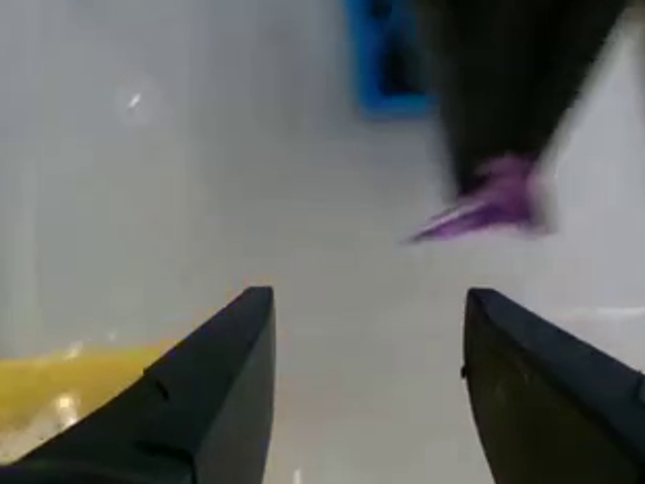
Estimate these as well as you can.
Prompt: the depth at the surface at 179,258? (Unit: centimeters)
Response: 33.5 centimeters

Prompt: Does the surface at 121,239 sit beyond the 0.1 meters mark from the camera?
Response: Yes

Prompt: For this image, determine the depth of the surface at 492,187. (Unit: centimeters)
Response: 12.9 centimeters

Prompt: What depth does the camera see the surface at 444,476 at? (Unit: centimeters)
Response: 34.0 centimeters

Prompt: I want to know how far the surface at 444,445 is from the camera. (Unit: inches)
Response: 13.5 inches

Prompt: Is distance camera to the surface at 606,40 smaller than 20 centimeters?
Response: Yes

